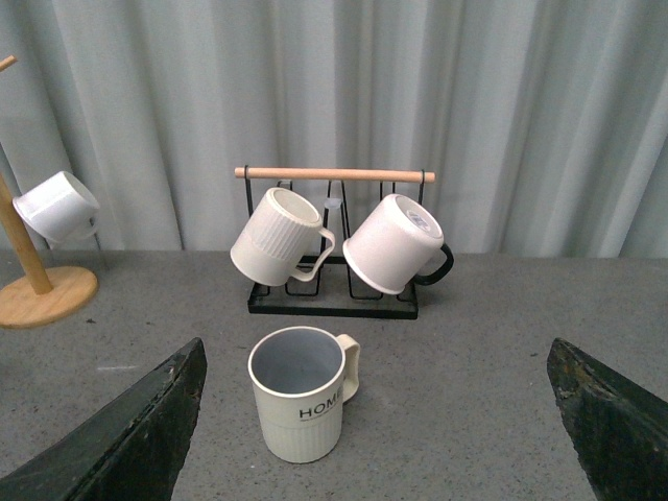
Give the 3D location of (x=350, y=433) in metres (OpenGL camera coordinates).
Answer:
(0.015, -0.173, -0.403)

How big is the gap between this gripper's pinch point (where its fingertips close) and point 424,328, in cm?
45.2

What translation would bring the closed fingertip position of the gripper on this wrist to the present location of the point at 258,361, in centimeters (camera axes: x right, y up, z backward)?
(-7.6, -7.2, -26.8)

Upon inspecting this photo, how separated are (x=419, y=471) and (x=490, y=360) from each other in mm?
172

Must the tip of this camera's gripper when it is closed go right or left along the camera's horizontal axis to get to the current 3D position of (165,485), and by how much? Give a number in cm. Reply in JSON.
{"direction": "left", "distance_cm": 4.1}

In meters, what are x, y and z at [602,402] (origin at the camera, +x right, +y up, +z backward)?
(0.052, -0.029, -0.080)

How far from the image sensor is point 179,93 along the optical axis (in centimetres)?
58.7

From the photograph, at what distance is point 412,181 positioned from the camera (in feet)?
1.68

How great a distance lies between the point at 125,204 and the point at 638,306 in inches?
30.50

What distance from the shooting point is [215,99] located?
0.57 meters

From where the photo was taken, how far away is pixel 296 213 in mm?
487

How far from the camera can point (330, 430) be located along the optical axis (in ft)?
1.20

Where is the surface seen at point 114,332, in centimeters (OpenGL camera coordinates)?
(-28.0, -9.8, -52.5)

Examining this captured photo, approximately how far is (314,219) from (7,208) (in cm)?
38.6

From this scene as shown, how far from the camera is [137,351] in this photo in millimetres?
496

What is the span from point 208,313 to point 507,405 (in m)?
0.38

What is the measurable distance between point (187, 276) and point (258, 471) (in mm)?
348

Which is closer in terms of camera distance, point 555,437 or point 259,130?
point 555,437

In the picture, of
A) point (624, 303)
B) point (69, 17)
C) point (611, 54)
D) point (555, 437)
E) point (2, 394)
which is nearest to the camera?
point (555, 437)

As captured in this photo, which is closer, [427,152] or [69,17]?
[69,17]

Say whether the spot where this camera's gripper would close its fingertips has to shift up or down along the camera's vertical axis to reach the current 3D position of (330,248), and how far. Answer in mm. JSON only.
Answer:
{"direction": "up", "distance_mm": 31}

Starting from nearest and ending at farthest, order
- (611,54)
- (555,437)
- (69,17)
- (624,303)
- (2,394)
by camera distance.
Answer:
(555,437) < (2,394) < (69,17) < (611,54) < (624,303)

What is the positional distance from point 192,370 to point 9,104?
0.67 m

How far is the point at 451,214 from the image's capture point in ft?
2.30

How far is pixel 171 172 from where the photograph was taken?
2.148 ft

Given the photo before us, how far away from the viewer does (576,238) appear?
708mm

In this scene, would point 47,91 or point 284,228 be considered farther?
point 47,91
